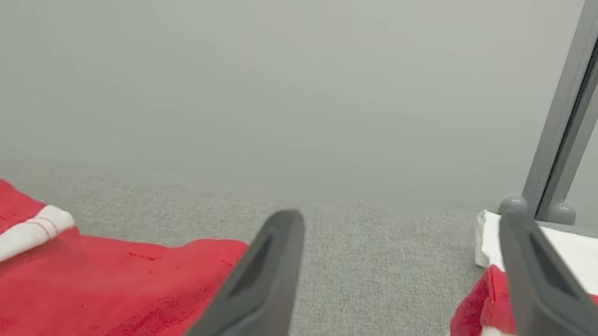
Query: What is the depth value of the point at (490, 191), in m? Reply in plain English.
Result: In camera coordinates, the point at (490, 191) has a depth of 0.683 metres.
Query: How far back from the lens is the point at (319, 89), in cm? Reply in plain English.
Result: The range from the camera to the point at (319, 89) is 66.2 centimetres.
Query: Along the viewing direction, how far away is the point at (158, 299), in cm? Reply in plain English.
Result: The point at (158, 299) is at a depth of 24.8 centimetres.
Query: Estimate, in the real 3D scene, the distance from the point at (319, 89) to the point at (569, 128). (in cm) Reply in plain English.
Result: Measured in 3D, the distance from the point at (319, 89) to the point at (569, 128) is 33.2 centimetres.
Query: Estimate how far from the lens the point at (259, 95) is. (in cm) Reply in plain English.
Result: In this image, the depth of the point at (259, 95) is roughly 68.0 centimetres.
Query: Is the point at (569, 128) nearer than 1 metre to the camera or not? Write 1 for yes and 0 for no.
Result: 1
